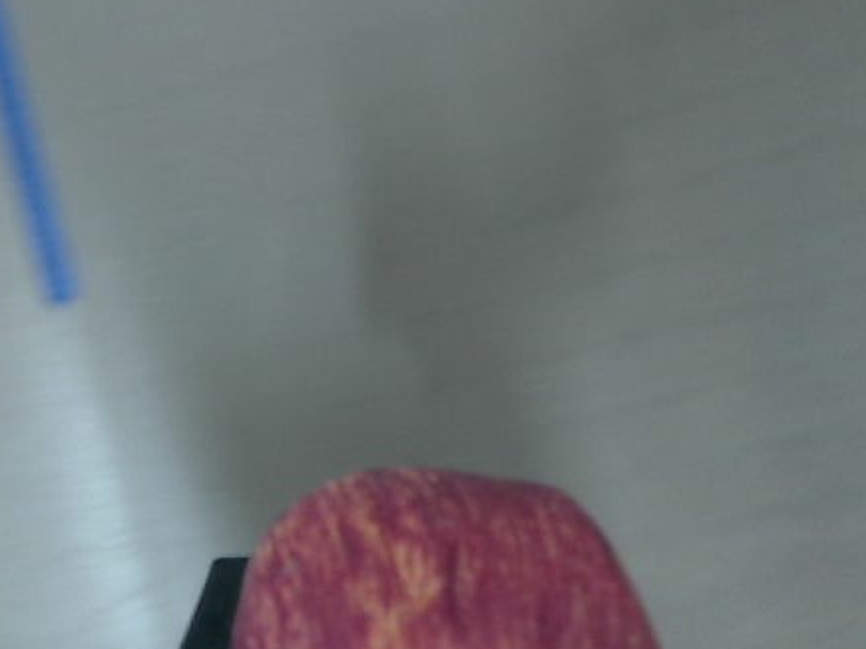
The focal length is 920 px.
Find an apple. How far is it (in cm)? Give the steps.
Position in the image: (444, 632)
Opposite edges: (233, 629), (649, 629)
Size in the image = 649 - 233 = 416 px
Actual size ~ 4.9 cm
Distance from the camera = focal length * actual size / size in the image = 920 * 4.9 / 416 = 10.8 cm
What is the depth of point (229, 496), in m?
0.238
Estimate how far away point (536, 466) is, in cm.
23.2
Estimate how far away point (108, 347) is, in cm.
23.6
